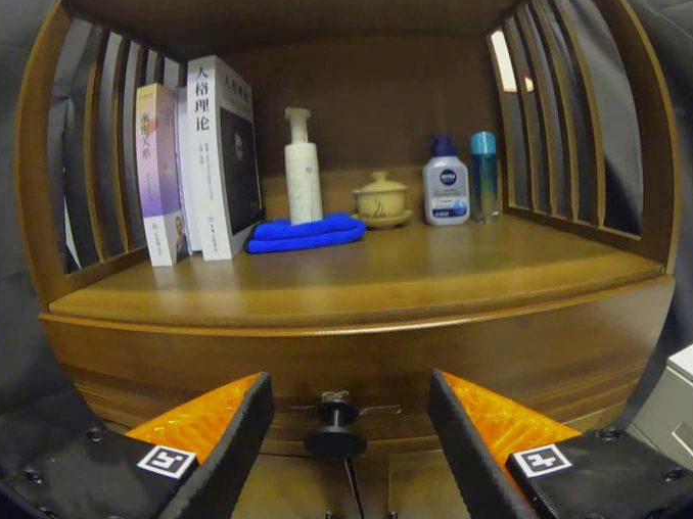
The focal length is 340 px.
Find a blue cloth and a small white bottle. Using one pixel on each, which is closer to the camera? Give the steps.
Blue cloth: pixel (278, 236), depth: about 36.6 cm
Small white bottle: pixel (446, 183), depth: about 42.7 cm
Depths: 36.6 < 42.7
Closer to the camera: blue cloth
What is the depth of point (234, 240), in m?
0.36
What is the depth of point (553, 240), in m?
0.30
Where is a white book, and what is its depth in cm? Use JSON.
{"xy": [223, 152], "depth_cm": 34.7}
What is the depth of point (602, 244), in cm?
26.6
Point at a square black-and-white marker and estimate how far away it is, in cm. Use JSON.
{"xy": [165, 461], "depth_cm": 6.3}
